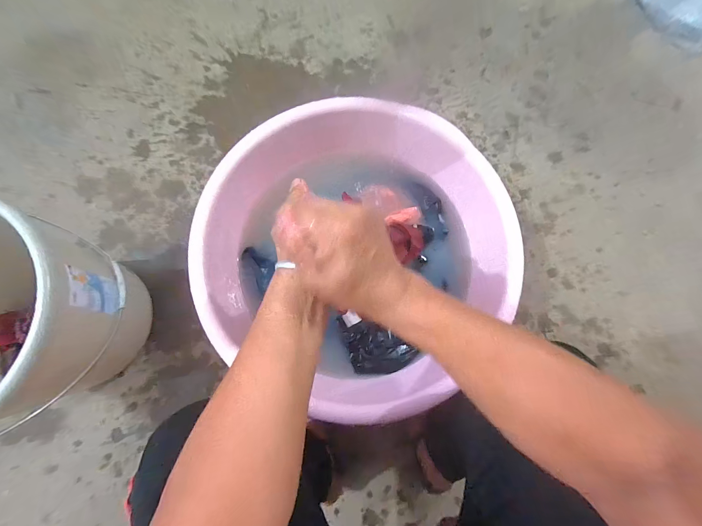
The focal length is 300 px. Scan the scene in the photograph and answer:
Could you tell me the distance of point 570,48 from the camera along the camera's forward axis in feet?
2.74

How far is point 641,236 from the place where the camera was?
77.3 centimetres

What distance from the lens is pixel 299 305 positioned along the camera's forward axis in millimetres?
261

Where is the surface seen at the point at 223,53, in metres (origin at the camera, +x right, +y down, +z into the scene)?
(-0.352, -0.579, 0.833)

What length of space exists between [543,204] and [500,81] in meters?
0.38

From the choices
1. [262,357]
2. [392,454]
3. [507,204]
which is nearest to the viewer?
[262,357]

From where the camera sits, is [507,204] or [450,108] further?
[450,108]

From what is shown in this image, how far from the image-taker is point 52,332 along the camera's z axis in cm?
39.9

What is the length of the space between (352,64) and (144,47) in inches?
22.82

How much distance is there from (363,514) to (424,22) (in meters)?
1.31

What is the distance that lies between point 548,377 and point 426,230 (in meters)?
0.46

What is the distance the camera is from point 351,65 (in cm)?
82.7

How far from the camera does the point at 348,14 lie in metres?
0.91

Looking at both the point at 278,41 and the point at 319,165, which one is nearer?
the point at 319,165

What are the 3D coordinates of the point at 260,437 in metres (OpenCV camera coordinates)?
(-0.064, 0.124, 0.214)

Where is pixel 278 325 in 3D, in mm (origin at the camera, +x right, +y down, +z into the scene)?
(-59, 51, 247)

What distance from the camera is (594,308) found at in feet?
2.44

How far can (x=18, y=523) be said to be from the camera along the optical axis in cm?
58.0

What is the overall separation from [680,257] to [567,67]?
0.59 meters

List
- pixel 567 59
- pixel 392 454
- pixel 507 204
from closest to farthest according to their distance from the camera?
pixel 507 204, pixel 392 454, pixel 567 59

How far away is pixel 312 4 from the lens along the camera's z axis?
890mm

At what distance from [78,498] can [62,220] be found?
0.60m

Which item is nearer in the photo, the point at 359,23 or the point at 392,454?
the point at 392,454
